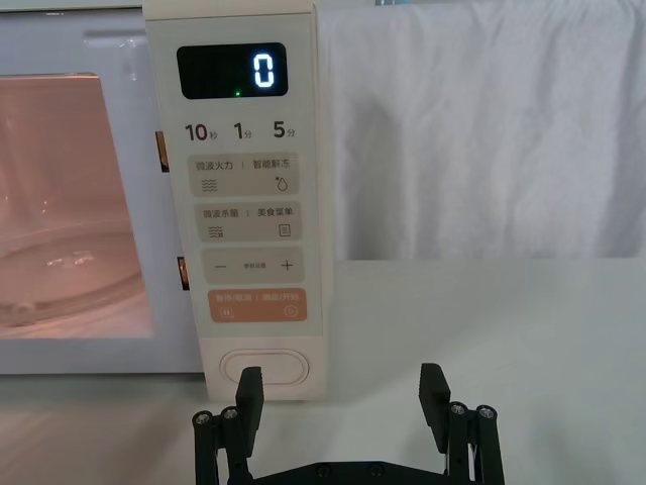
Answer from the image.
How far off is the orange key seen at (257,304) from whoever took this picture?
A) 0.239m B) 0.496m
A
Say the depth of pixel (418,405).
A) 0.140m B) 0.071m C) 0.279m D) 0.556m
C
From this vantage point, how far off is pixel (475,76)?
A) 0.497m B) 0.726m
A
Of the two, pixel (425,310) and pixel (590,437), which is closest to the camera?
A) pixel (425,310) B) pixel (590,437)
B
